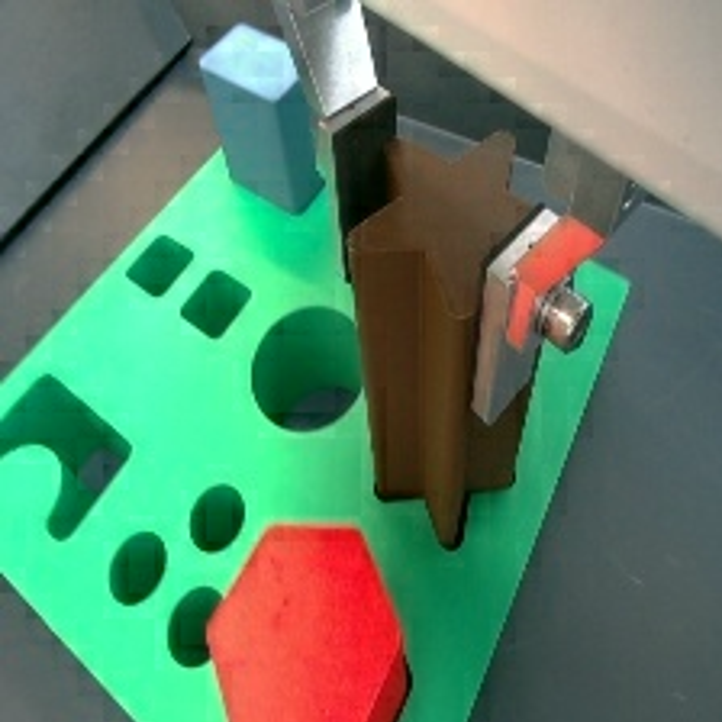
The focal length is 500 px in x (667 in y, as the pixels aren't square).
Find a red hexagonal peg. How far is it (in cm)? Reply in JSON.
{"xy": [307, 649], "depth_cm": 12.8}
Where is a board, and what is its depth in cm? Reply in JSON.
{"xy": [98, 420], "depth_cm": 23.0}
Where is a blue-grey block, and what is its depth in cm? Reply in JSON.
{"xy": [269, 117], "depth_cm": 23.5}
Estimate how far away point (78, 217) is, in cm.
34.6
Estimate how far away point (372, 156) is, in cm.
13.9
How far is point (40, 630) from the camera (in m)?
0.23
